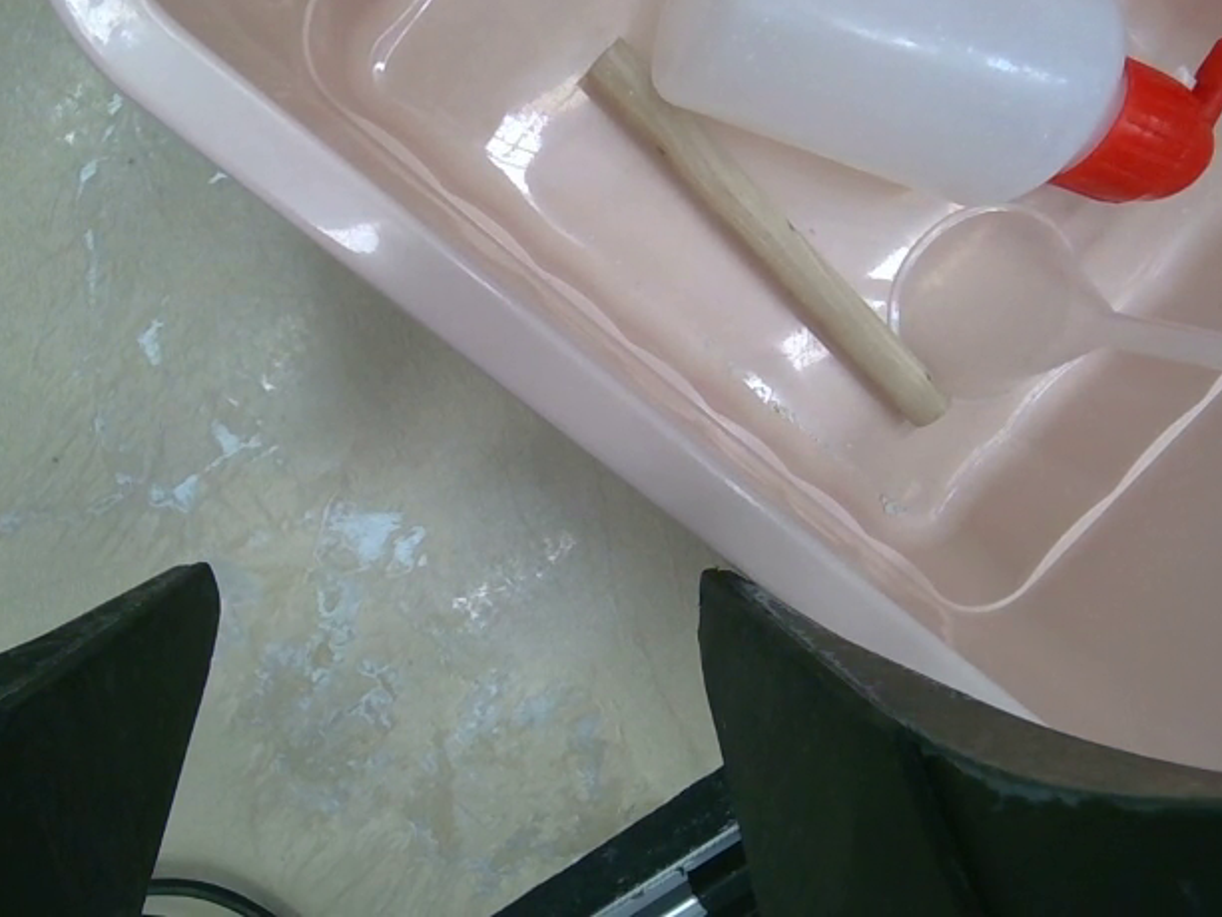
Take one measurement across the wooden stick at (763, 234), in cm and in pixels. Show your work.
Real size ≈ 15.4 cm
Endpoints: (598, 58), (936, 419)
Apparent size = √((936 − 598)² + (419 − 58)²) = 495 px
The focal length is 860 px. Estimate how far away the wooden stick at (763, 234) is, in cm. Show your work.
Distance from the camera = focal length × real size ÷ apparent size = 860 × 15.4 ÷ 495 = 26.8 cm
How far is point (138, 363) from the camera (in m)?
0.262
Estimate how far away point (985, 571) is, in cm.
27.2
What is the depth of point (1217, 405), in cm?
24.0
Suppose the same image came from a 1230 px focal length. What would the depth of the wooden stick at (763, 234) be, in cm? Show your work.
Distance from the camera = focal length × real size ÷ apparent size = 1230 × 15.4 ÷ 495 = 38.3 cm
